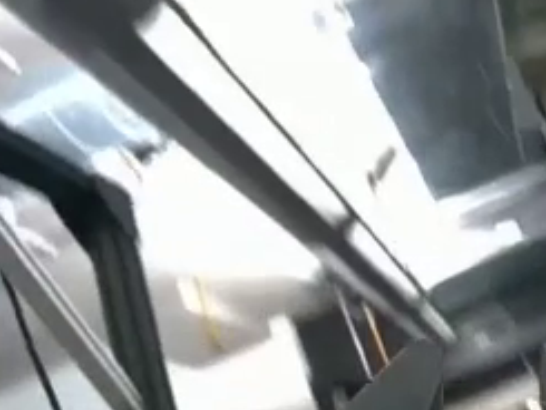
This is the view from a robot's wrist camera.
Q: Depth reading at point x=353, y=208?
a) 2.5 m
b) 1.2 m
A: a
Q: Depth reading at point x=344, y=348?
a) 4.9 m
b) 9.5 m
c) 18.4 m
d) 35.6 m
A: a
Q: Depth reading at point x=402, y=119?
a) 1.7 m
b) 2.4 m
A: b
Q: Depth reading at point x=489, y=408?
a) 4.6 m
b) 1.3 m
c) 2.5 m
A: a
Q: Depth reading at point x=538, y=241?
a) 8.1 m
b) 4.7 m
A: b
